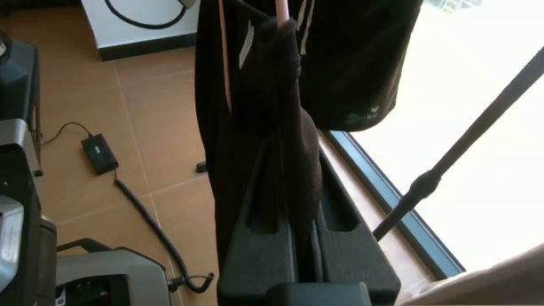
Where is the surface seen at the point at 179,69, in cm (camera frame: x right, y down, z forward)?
(-59.0, -53.5, 182.6)

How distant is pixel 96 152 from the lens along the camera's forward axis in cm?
132.1

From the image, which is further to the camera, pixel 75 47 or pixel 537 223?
pixel 75 47

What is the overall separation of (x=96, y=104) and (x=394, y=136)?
157.1 centimetres

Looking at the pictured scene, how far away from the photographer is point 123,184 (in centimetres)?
127.4

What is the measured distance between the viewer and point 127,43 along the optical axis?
1.842m

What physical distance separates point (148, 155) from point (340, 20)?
1138mm

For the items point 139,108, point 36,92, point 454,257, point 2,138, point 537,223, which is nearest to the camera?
point 2,138

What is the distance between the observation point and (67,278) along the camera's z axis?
2.602ft

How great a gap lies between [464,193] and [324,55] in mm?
944

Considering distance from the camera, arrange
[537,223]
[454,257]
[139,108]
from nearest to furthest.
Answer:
[537,223] < [454,257] < [139,108]

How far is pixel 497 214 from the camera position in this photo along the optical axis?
108.5 centimetres

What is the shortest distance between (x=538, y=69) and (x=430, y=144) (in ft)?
3.102

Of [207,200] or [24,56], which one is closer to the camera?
[24,56]

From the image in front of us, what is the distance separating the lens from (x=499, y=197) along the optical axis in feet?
3.448

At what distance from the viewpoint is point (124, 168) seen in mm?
1331

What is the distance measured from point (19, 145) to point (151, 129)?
1.152 m

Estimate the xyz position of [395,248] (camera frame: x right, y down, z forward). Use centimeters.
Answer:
(53.8, 41.8, 123.9)

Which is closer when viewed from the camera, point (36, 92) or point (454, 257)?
point (36, 92)

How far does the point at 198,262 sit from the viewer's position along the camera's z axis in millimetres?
1109

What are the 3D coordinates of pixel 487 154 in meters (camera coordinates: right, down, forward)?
(0.772, 0.006, 1.019)

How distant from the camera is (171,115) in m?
1.571

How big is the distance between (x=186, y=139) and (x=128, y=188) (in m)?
0.372
